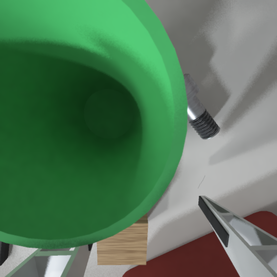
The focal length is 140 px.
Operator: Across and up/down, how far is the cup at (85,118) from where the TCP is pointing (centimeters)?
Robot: 5.3 cm to the left; 5.8 cm up.
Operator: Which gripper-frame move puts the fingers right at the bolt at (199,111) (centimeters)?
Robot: 3.4 cm to the right; 6.4 cm up; 1.2 cm forward.
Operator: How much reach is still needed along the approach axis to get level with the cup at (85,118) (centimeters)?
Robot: 2.6 cm.
